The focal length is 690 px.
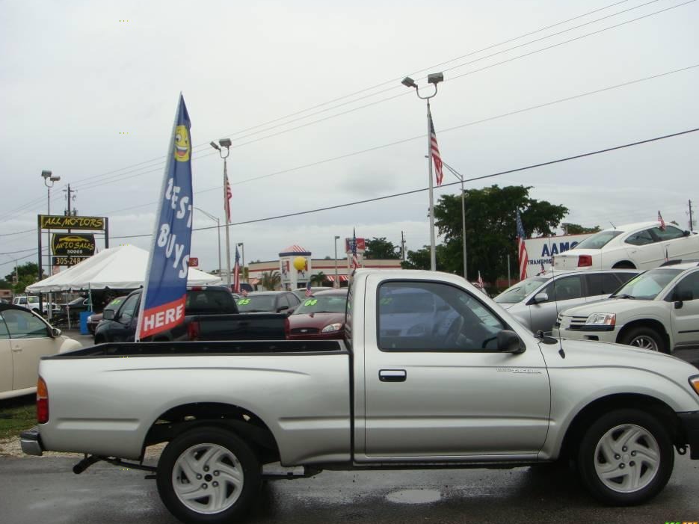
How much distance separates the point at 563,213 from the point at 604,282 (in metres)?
45.7

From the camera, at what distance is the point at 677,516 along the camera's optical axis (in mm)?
4886

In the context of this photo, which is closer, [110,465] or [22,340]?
[110,465]

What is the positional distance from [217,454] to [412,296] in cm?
181

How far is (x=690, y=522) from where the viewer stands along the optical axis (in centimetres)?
478

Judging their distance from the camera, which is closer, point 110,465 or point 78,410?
point 78,410

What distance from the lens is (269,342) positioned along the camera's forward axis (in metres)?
5.59

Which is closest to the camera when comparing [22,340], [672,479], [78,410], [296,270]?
[78,410]

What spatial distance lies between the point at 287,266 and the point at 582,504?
215ft

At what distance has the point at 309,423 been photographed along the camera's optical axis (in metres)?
4.79

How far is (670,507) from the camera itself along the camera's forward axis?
5.08 m

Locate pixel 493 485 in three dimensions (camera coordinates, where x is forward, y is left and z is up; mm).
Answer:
(5859, -1234, -1912)

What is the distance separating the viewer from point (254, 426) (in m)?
4.95

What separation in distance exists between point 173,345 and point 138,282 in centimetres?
2020

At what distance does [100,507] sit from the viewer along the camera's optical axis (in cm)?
549

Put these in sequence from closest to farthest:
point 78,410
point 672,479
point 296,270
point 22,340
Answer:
point 78,410
point 672,479
point 22,340
point 296,270

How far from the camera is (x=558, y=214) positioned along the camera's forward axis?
192 ft

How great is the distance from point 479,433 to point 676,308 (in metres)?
8.00

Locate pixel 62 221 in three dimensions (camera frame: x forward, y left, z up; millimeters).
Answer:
(40301, 16754, 2352)

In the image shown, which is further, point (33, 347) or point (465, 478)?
point (33, 347)

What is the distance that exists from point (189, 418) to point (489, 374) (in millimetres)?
2535

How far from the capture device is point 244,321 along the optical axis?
10.3m

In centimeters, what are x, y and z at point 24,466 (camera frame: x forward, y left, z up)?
(688, 325, -204)
